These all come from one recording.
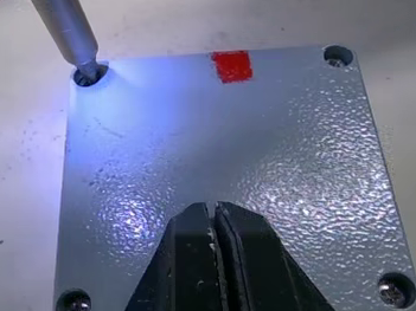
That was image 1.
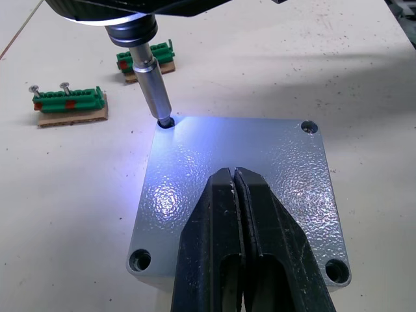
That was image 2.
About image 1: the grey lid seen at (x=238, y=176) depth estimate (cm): 10.7
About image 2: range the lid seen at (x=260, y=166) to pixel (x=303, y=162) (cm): 1.9
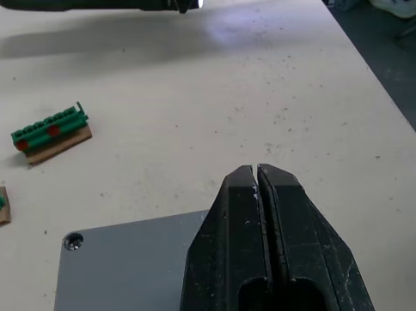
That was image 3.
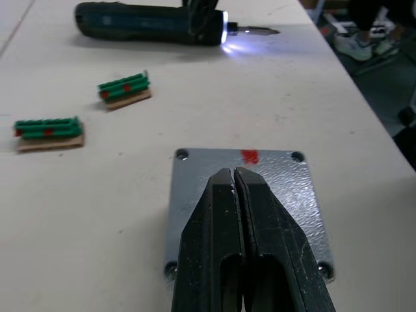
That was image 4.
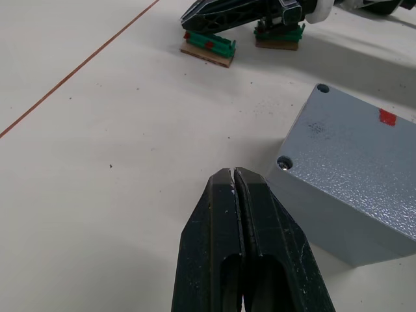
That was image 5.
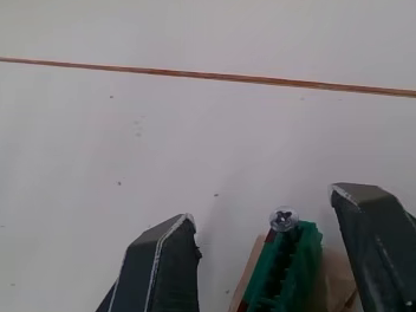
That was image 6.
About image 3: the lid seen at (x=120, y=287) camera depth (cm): 12.2
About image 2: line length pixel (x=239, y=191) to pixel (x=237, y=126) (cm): 4.7
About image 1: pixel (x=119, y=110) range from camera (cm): 11.8
